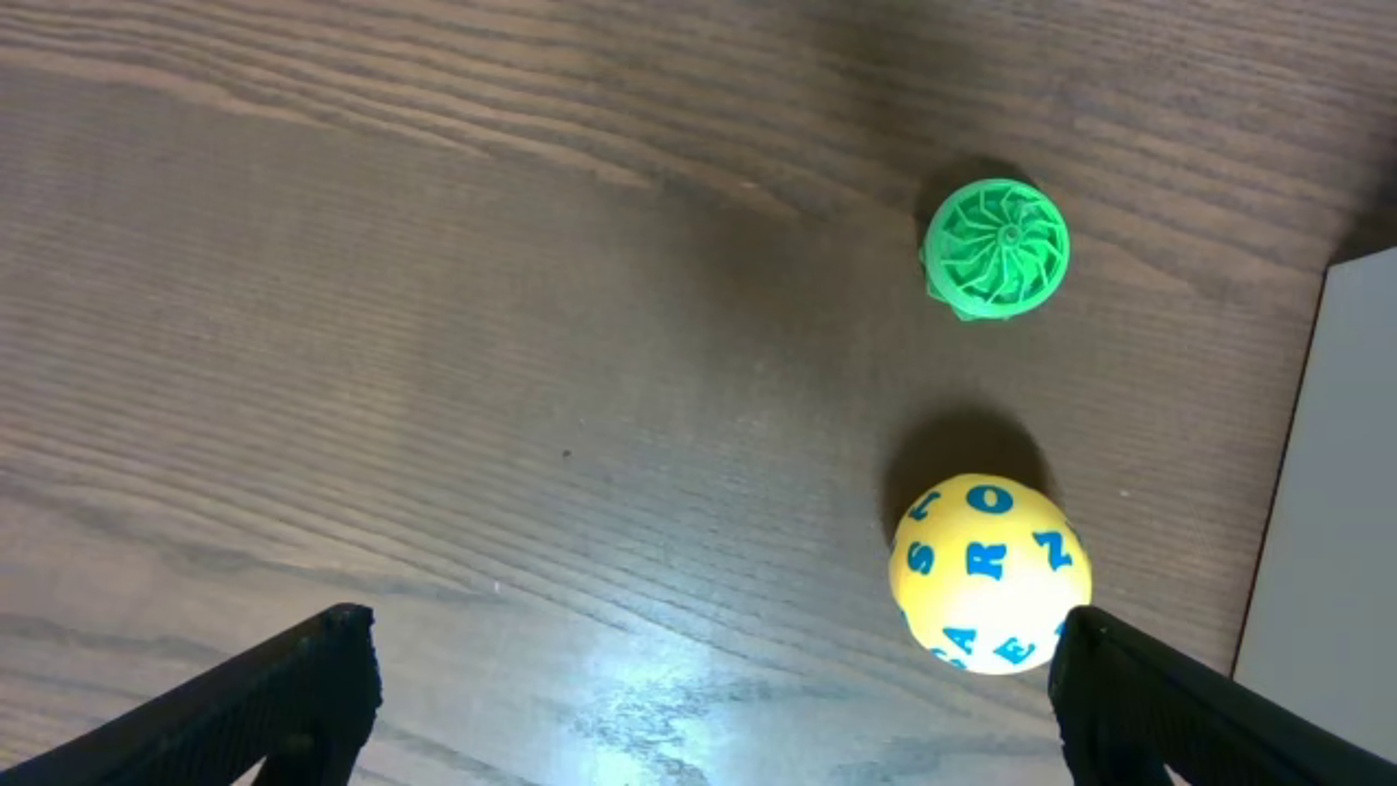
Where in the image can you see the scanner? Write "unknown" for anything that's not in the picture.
unknown
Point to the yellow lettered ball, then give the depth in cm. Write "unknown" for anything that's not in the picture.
(987, 573), 21.8cm
